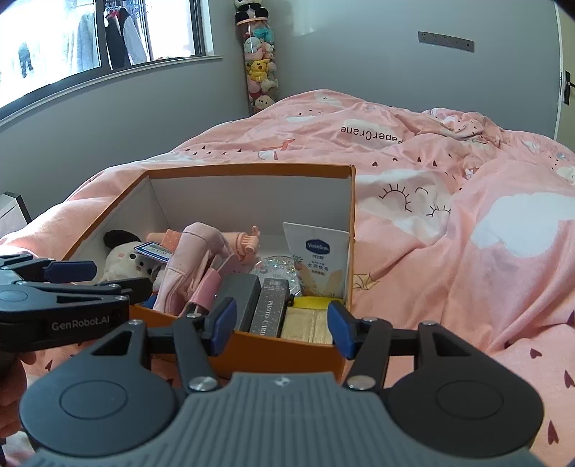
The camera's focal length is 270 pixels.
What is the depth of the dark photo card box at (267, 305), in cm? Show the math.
Real span ~ 2.5 cm
Edges: (257, 303), (285, 310)
Span in pixels = sqrt((285 - 257)**2 + (310 - 303)**2) = 29 px
Depth = focal length * real span / span in pixels = 270 * 2.5 / 29 = 23.3 cm
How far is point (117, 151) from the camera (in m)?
1.27
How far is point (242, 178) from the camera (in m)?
0.33
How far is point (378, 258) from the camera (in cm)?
31.7
